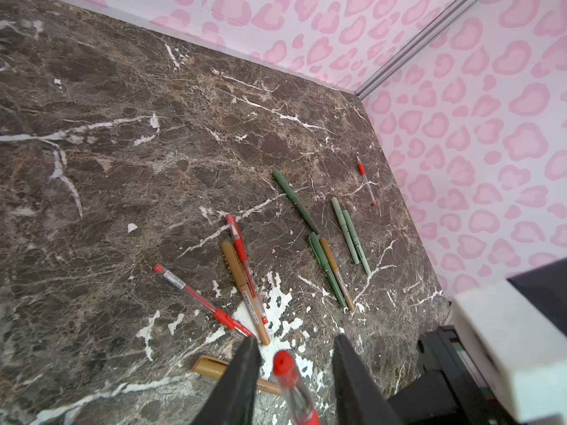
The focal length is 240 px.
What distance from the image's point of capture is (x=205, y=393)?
0.263 m

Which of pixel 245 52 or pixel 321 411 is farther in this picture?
pixel 245 52

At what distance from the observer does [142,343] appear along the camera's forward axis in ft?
0.808

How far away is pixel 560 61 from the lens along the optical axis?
0.513 m

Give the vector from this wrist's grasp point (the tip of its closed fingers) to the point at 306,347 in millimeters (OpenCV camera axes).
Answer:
(31, 139, 262)

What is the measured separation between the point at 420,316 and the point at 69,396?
0.649 meters

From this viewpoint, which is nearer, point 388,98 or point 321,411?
point 321,411

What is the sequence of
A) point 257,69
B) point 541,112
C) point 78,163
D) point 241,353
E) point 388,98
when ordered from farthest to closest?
point 388,98 > point 541,112 > point 257,69 > point 78,163 > point 241,353

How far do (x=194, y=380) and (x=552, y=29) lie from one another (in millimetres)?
936

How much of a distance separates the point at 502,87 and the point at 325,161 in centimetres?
50.9

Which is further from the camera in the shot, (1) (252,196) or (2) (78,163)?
(1) (252,196)

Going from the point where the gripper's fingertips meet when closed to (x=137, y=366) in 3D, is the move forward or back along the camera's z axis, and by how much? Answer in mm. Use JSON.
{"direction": "forward", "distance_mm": 143}

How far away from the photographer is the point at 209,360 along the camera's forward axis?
26.9 centimetres

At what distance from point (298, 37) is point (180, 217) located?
47.4 centimetres

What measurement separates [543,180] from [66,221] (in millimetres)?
922

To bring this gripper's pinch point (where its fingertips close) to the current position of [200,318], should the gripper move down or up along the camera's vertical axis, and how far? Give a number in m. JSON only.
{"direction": "down", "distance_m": 0.065}

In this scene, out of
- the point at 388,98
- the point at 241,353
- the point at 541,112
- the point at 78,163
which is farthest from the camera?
the point at 388,98

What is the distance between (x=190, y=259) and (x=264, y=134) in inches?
10.24

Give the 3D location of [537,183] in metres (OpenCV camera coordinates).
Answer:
(0.643, -0.069, 0.573)

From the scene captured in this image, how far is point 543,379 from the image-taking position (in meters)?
0.064

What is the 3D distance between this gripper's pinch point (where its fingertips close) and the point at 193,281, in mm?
230

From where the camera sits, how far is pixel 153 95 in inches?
13.55

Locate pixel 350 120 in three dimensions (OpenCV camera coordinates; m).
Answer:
(0.202, -0.257, 0.704)

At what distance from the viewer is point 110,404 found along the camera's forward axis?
0.218 m

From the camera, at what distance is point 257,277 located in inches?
13.64

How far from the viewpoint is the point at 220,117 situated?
404 millimetres

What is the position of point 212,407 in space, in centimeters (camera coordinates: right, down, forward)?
(-1.8, 4.6, 6.1)
